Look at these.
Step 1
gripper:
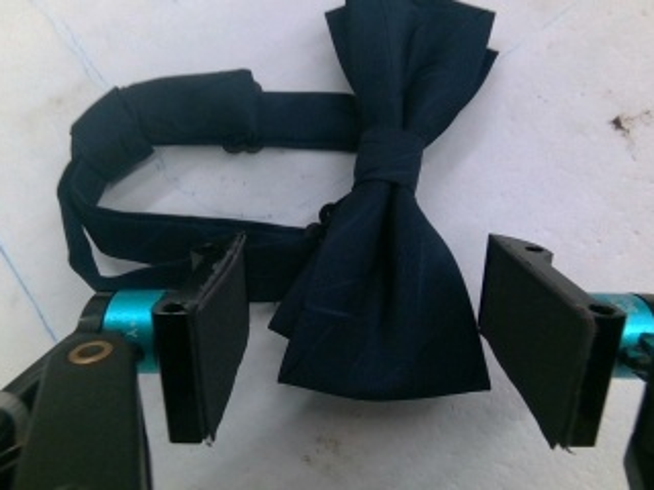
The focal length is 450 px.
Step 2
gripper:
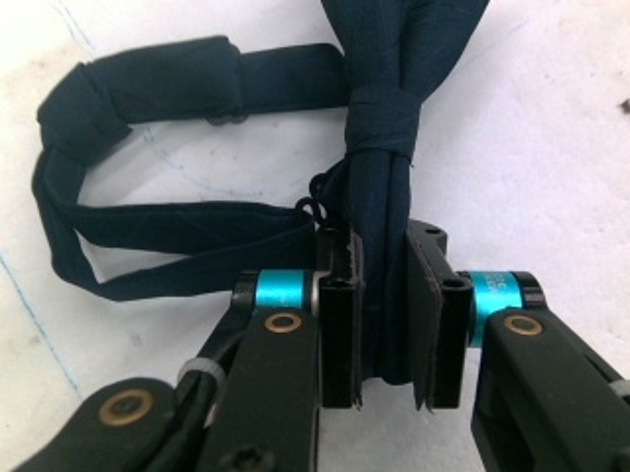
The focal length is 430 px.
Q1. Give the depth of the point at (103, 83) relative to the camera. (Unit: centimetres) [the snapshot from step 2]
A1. 9.8 cm

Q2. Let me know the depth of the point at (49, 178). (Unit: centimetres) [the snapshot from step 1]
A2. 13.8 cm

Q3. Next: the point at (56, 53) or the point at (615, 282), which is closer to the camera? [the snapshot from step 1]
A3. The point at (615, 282)

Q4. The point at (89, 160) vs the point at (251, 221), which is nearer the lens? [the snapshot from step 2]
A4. The point at (251, 221)

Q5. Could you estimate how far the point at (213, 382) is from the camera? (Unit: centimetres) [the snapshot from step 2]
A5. 6.5 cm

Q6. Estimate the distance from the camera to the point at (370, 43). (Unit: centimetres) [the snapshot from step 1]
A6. 10.7 cm

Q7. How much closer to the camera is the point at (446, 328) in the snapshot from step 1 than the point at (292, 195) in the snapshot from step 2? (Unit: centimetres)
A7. 3.1 cm

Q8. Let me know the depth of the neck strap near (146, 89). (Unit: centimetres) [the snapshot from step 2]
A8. 9.8 cm

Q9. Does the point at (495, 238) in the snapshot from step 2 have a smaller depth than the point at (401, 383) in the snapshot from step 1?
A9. No

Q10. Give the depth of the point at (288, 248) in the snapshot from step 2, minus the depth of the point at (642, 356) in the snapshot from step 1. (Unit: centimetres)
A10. 2.6 cm

